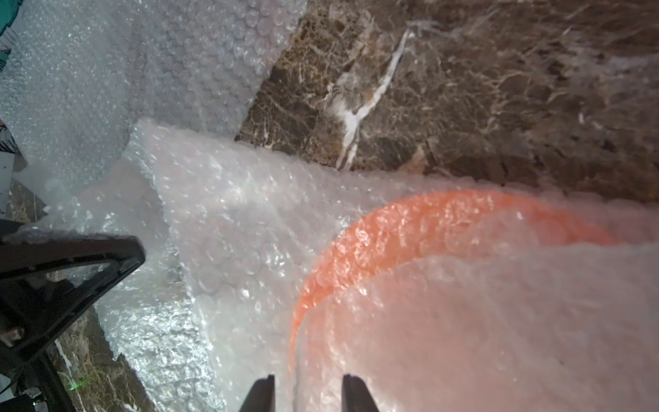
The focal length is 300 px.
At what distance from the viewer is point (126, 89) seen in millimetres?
256

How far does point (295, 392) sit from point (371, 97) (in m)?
0.140

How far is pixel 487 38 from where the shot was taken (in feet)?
0.457

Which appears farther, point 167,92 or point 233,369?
point 167,92

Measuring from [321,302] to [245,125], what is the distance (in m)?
0.120

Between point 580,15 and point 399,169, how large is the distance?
0.082 metres

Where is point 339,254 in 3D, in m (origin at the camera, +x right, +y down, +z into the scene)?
(0.004, 0.021, 0.137)

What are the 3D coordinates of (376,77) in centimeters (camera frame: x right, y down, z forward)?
(2.3, -6.0, 16.0)

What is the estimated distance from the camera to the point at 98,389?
27.6 centimetres

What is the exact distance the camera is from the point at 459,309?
120mm

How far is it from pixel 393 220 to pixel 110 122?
28.0 centimetres

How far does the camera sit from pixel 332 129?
6.66 inches

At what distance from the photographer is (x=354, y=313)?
13.1cm

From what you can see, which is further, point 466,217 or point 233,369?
point 233,369

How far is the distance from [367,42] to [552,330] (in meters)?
0.142

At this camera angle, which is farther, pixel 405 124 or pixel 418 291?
pixel 405 124

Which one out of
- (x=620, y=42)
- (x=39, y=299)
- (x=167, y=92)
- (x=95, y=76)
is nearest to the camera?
(x=620, y=42)

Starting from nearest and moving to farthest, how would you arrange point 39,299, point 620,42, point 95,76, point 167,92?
1. point 620,42
2. point 39,299
3. point 167,92
4. point 95,76

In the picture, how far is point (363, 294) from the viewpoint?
0.431ft

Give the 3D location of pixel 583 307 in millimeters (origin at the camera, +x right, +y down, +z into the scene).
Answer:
(84, 32, 108)

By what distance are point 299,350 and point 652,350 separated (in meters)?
0.121

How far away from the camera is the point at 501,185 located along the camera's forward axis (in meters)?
0.134

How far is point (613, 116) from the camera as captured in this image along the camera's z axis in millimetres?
120
